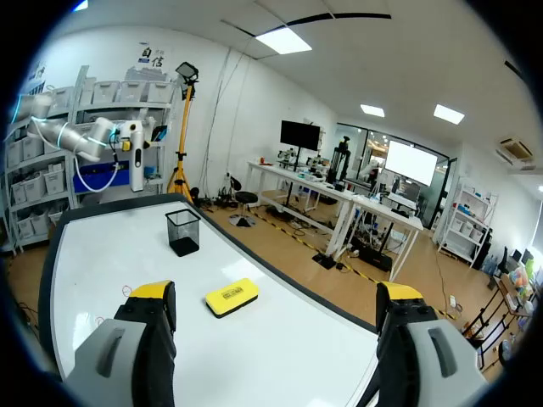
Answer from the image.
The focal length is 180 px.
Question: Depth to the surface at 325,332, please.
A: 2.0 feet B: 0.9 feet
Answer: B

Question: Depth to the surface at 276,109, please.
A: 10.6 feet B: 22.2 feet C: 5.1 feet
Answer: A

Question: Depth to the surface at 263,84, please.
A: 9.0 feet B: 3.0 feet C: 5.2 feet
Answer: A

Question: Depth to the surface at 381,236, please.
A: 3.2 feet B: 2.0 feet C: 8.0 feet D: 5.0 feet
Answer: C

